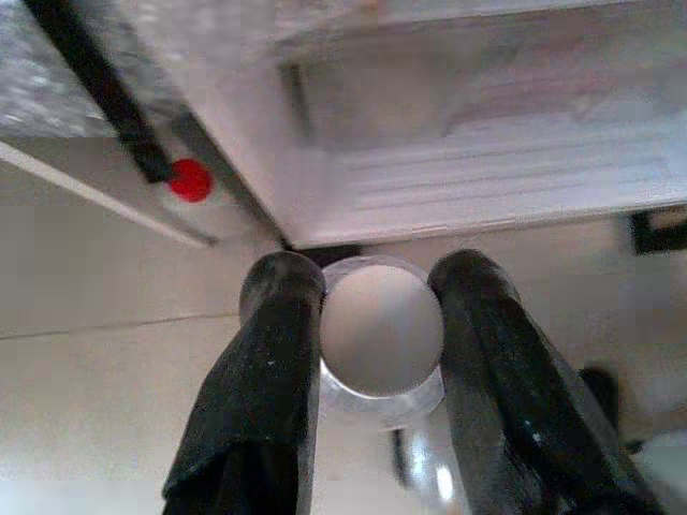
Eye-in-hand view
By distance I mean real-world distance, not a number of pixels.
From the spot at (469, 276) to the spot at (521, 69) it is 0.439 metres.
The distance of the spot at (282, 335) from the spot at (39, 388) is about 0.785 metres.
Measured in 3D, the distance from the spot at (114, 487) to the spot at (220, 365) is 0.735 metres.
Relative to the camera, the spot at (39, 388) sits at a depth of 0.670 metres.
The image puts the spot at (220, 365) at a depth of 0.067 metres.
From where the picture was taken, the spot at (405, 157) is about 0.590 metres away.
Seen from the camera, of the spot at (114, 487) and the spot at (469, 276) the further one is the spot at (114, 487).
